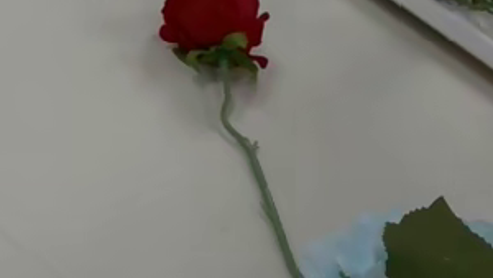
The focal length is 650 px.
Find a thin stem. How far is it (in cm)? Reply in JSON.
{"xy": [252, 152], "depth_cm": 46.6}
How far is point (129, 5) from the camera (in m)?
0.53
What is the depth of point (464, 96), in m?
0.66
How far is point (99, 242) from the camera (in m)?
0.36
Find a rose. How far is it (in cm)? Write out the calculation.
Location: (204, 5)
Opposite edges: (167, 3), (266, 19)
Apparent size = √((266 − 167)² + (19 − 3)²) = 100 px
Physical size ≈ 7.6 cm
Distance from the camera = focal length × physical size / apparent size = 650 × 7.6 / 100 = 49.4 cm
